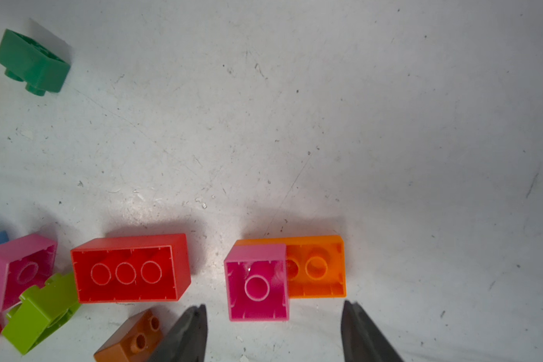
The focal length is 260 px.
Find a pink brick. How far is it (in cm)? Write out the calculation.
Location: (255, 263)
Opposite edges: (226, 285), (287, 281)
Size in the image = √((287 - 226)² + (285 - 281)²) = 61 px
True size ≈ 3.1 cm
Depth = focal length · true size / size in the image = 260 · 3.1 / 61 = 13.2 cm
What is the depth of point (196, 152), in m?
0.164
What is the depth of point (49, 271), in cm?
18.0
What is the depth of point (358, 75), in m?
0.151
